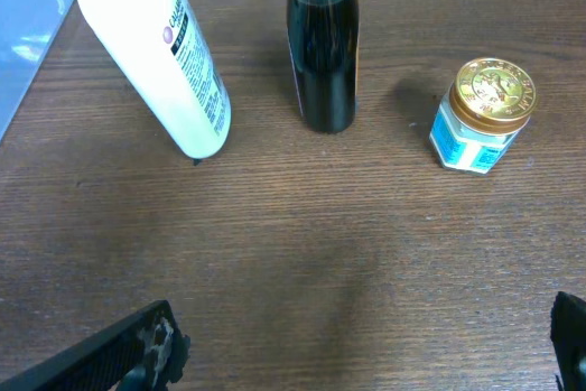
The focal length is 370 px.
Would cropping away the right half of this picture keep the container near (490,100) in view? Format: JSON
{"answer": "no"}
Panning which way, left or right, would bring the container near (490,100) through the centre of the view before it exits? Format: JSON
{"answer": "right"}
